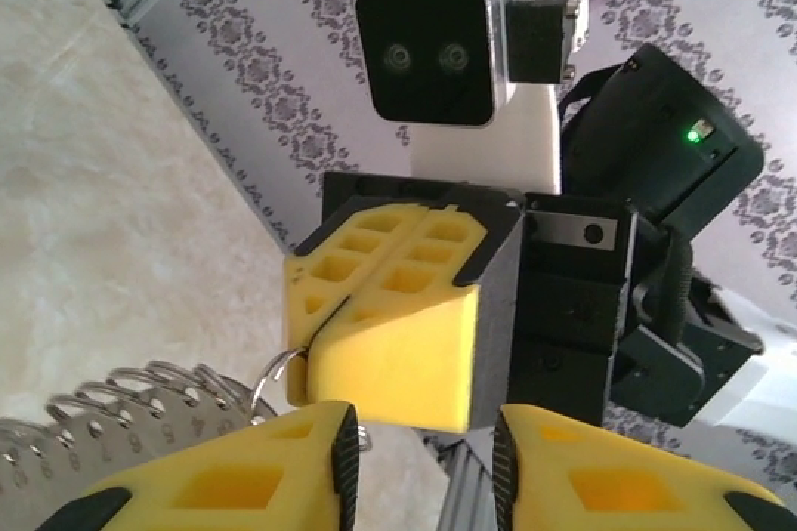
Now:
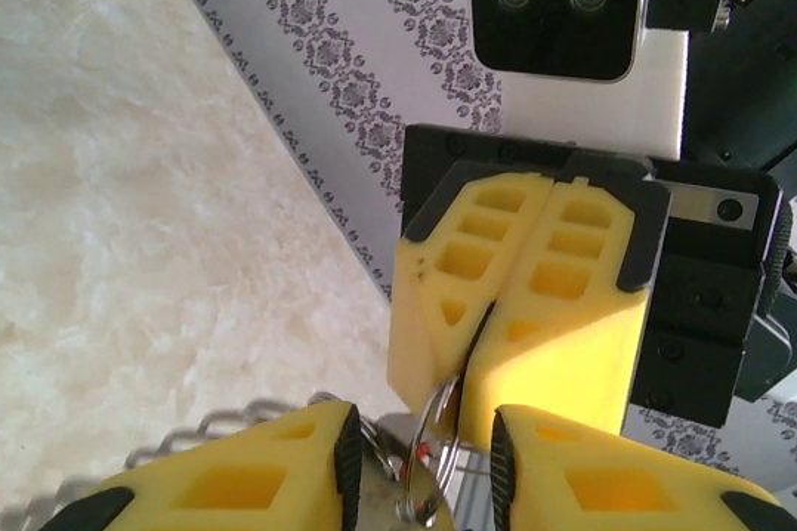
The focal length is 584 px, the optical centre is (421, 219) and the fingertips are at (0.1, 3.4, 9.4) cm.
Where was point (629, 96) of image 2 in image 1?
[511, 141]
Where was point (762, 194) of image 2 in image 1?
[619, 219]
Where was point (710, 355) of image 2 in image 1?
[584, 363]
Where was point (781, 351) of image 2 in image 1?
[690, 375]
